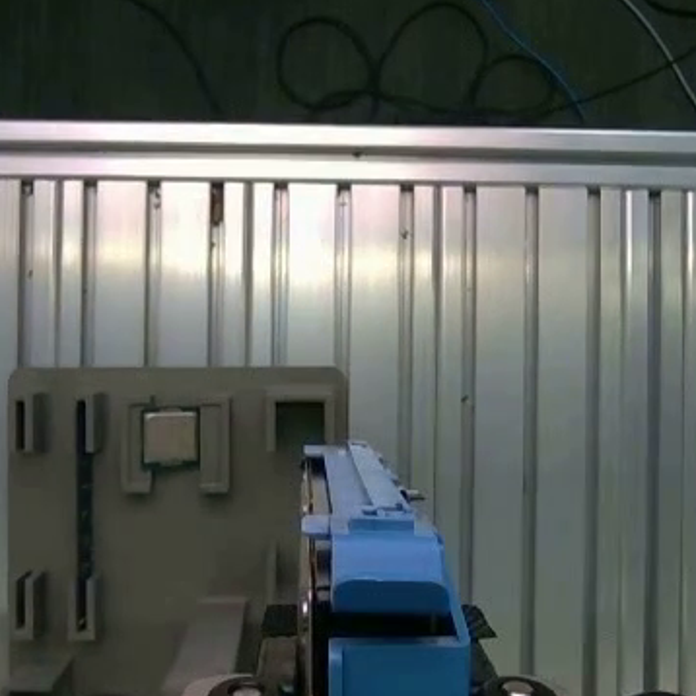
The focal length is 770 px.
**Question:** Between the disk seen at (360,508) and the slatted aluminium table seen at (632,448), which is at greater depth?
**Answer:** the slatted aluminium table

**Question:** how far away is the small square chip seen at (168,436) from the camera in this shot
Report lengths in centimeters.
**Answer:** 46.6 centimeters

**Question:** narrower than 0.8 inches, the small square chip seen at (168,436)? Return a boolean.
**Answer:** false

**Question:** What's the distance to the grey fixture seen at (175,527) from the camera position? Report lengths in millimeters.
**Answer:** 473 millimeters

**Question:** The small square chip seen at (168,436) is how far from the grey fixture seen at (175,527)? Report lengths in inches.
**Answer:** 2.3 inches

